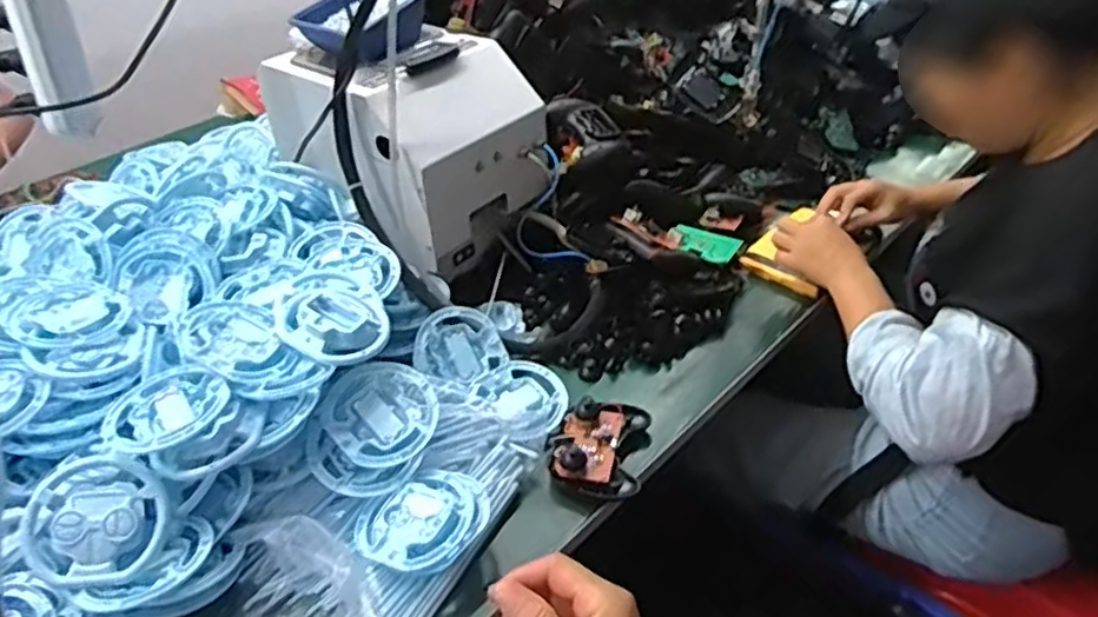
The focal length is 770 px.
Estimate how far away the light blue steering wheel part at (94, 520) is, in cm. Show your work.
Edge pixels: (20, 520), (169, 520)
True span: about 11.9 cm
Apparent span = 169 - 20 = 149 px
Depth = focal length * true span / apparent span = 770 * 11.9 / 149 = 61.5 cm
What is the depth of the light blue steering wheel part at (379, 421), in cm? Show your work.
Edge pixels: (319, 415), (439, 415)
True span: about 11.5 cm
Apparent span = 439 - 319 = 120 px
Depth = focal length * true span / apparent span = 770 * 11.5 / 120 = 73.8 cm
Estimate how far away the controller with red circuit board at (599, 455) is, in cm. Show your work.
Edge pixels: (595, 399), (595, 500)
True span: about 10.2 cm
Apparent span = 500 - 399 = 101 px
Depth = focal length * true span / apparent span = 770 * 10.2 / 101 = 77.8 cm
